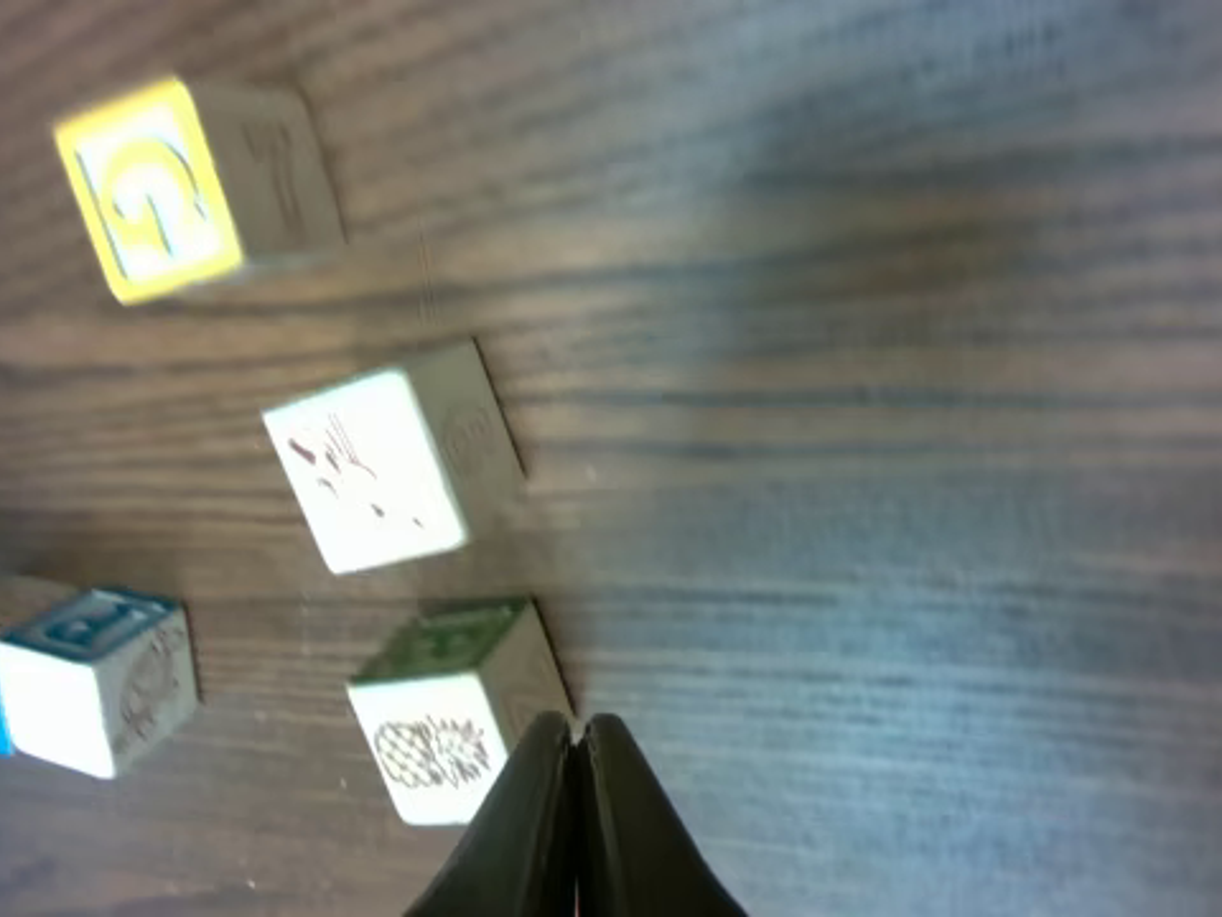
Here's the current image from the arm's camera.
Which half of the photo should I crop off to keep the yellow-topped cube at (192, 156), left or right? right
If you were moving the yellow-topped cube at (192, 156) instead, would you move it right or left, as the camera sees it, to put it dead centre? right
